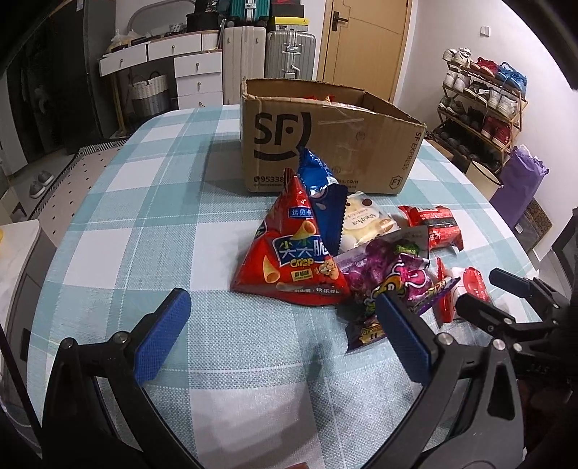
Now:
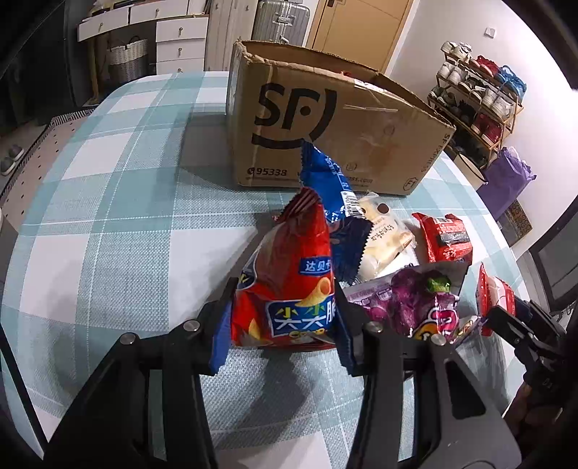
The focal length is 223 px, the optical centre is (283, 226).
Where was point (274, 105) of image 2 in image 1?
[266, 128]
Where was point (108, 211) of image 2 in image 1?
[147, 212]
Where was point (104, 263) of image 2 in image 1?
[143, 246]
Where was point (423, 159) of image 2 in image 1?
[402, 158]
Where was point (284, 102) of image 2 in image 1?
[273, 125]
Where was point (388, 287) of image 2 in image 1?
[363, 257]
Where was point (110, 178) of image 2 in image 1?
[148, 190]
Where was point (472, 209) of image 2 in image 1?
[471, 203]
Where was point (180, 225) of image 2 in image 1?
[204, 220]
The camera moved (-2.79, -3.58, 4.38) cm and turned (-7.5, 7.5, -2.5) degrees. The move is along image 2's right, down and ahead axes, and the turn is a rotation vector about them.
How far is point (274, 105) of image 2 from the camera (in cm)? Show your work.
In image 1: (266, 128)
Lens distortion: too large to triangulate
Depth ~ 12.5 cm
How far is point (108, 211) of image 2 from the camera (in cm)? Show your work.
In image 1: (147, 212)
Lens distortion: too large to triangulate
Depth ~ 14.3 cm
